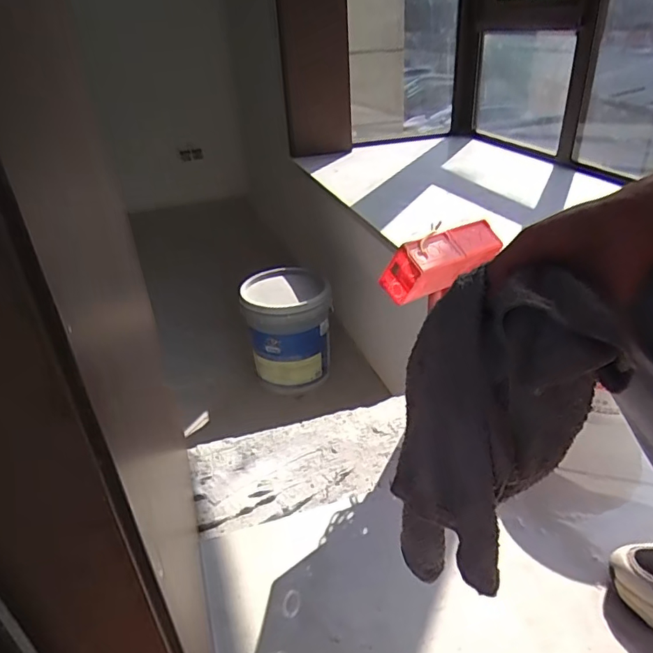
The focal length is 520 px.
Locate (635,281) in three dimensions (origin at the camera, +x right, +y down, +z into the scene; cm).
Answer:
(20.0, -2.9, 33.6)

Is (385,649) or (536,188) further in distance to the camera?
(536,188)

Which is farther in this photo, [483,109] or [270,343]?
[483,109]

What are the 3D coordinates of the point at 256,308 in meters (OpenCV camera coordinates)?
(-0.215, -0.056, 1.594)

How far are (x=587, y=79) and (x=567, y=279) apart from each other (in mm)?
1968

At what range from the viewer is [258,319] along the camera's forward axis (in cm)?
162.8

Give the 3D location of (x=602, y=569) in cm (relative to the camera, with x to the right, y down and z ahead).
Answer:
(31.3, 27.5, 58.5)

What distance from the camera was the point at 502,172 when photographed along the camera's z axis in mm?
1943

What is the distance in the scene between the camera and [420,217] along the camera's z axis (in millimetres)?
1626

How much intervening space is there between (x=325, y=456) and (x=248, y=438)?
131 millimetres

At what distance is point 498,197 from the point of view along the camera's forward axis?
68.40 inches

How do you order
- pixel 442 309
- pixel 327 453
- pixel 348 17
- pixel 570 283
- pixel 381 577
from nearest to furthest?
pixel 570 283 → pixel 442 309 → pixel 381 577 → pixel 327 453 → pixel 348 17

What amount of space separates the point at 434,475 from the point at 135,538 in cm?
20.3

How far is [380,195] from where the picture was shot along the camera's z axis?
189.0cm

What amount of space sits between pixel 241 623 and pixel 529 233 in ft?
1.613

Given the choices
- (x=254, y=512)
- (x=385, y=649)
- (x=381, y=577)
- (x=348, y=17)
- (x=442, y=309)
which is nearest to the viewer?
(x=442, y=309)

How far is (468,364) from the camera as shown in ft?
1.130

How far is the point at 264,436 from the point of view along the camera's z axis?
82.3 centimetres

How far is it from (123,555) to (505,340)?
0.826 feet

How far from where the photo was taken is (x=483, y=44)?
7.583 ft

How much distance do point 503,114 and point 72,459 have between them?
259.2 cm

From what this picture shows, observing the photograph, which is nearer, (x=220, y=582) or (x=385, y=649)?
(x=385, y=649)

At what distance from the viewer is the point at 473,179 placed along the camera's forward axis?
6.325ft
